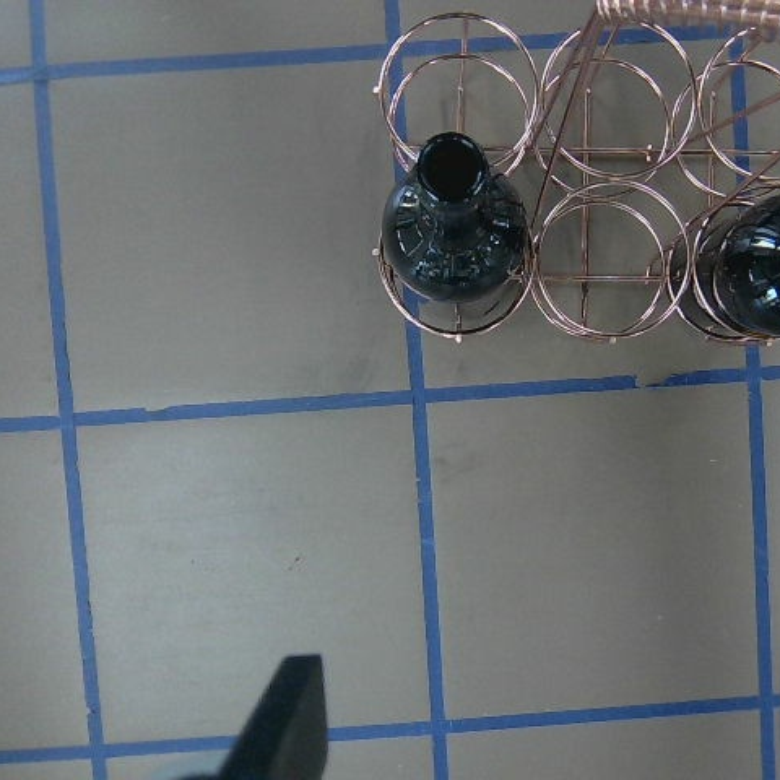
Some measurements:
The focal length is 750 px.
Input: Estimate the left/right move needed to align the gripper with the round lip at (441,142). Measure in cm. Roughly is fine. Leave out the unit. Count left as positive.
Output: 3
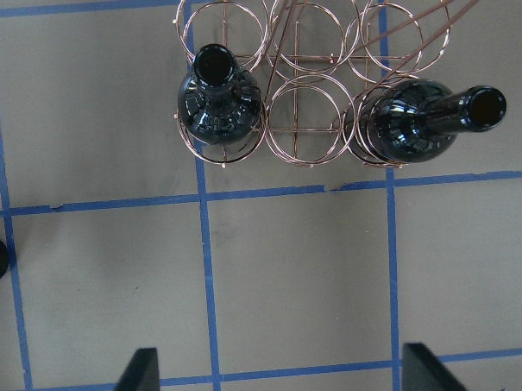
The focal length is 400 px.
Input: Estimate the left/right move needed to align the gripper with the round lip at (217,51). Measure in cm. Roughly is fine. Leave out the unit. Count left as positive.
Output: 3
